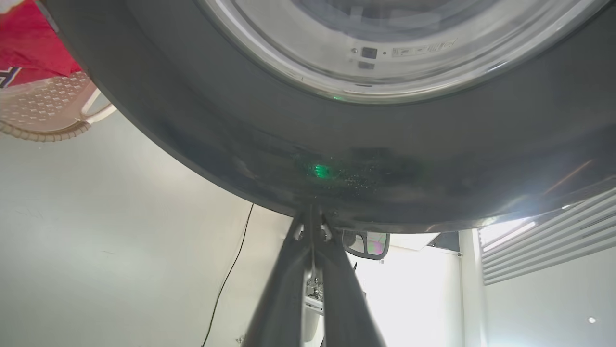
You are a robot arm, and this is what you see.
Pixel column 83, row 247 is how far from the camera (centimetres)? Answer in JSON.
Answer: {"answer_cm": 42}
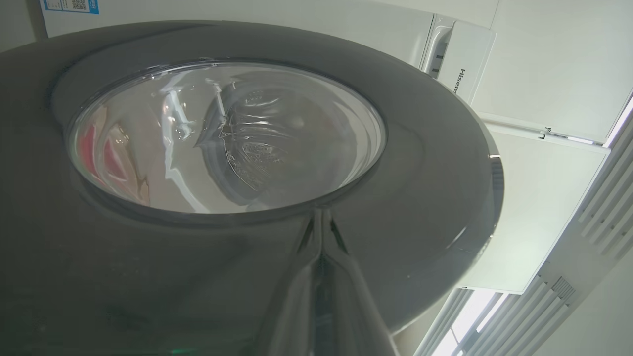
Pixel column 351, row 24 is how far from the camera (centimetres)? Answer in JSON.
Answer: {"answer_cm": 33}
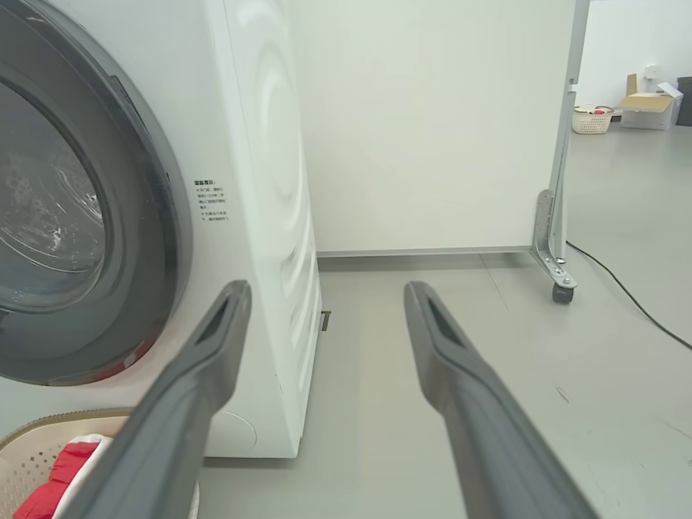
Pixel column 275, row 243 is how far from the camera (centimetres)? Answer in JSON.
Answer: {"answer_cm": 49}
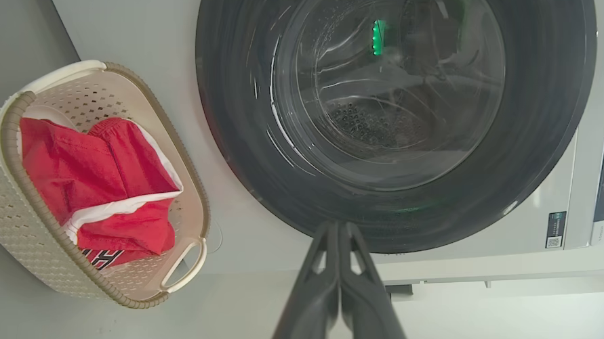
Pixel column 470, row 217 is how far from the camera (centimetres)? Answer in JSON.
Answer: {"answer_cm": 39}
